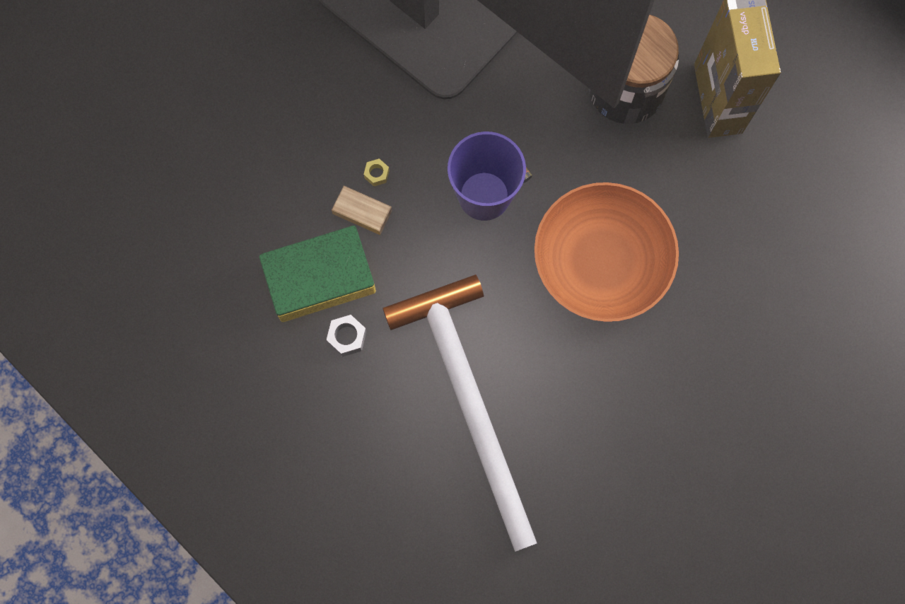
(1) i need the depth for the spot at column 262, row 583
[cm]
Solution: Depth: 133 centimetres.
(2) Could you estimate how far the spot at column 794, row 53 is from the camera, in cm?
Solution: I'd say 147 centimetres.
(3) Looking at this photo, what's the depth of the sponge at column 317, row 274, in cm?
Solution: The depth is 137 centimetres.
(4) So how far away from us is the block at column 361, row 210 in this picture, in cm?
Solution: Somewhere near 141 centimetres.
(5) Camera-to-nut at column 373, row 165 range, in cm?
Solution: I'd estimate 143 centimetres.
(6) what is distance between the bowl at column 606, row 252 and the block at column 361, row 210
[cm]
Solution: Around 28 centimetres, point to point.
